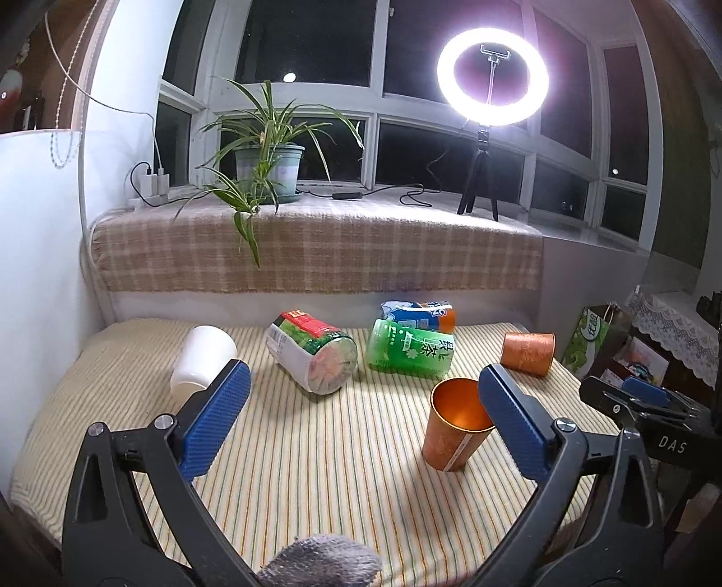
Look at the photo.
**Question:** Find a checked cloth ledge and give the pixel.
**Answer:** (316, 248)

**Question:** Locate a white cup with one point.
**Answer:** (201, 361)

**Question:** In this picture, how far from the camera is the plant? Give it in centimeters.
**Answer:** 37.4 centimeters

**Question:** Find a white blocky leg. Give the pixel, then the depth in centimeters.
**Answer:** I don't see any white blocky leg in this image.

